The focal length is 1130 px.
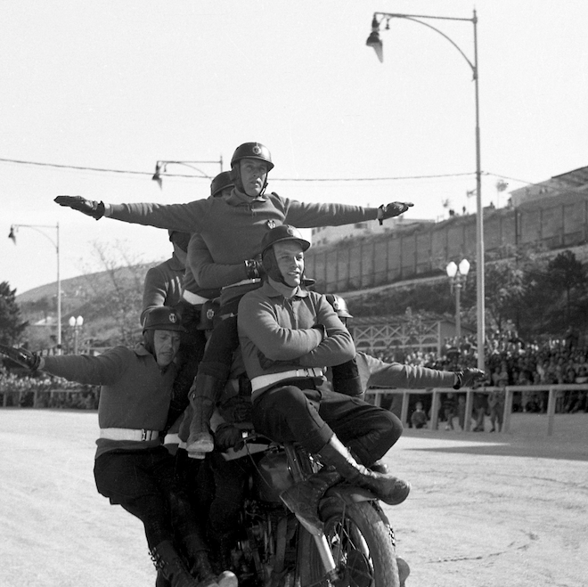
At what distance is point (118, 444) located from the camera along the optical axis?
6.24 metres

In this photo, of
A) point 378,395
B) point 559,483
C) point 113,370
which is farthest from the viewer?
point 378,395

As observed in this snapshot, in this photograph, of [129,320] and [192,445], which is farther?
[129,320]

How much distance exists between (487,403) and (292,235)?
20089mm

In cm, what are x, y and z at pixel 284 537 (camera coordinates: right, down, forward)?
(-5, 125, 575)

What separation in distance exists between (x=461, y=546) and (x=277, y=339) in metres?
3.59

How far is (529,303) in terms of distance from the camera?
61.5 meters

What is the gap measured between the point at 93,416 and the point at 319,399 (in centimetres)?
3356

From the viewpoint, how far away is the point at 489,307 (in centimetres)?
6226

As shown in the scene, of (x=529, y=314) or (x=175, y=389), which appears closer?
(x=175, y=389)

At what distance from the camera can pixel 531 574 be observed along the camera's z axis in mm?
7026

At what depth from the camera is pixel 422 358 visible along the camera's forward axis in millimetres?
31837

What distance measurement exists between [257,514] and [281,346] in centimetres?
104

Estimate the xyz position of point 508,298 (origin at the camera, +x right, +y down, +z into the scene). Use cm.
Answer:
(1145, 30, 6106)

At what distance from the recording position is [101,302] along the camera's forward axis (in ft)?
249

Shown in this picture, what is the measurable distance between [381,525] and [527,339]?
5396 centimetres

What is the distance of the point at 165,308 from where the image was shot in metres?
6.29

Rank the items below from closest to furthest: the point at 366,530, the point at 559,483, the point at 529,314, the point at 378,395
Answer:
the point at 366,530, the point at 559,483, the point at 378,395, the point at 529,314

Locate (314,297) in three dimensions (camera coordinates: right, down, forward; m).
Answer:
(0.10, 0.02, 5.91)

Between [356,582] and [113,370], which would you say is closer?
[356,582]

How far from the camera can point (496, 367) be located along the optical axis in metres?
28.5

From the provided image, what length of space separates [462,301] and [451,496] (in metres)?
65.0

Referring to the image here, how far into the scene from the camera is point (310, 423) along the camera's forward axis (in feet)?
17.2
